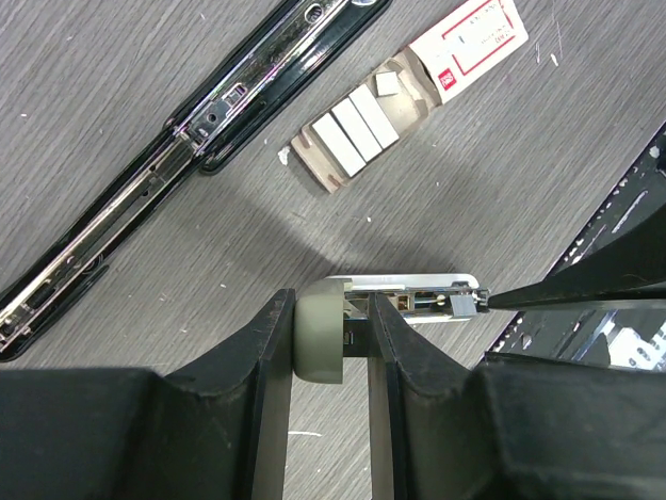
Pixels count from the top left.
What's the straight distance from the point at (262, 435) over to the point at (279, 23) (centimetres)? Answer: 19.0
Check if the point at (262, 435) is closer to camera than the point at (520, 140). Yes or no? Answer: yes
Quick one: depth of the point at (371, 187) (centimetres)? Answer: 25.3
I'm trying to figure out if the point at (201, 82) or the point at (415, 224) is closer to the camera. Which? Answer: point at (201, 82)
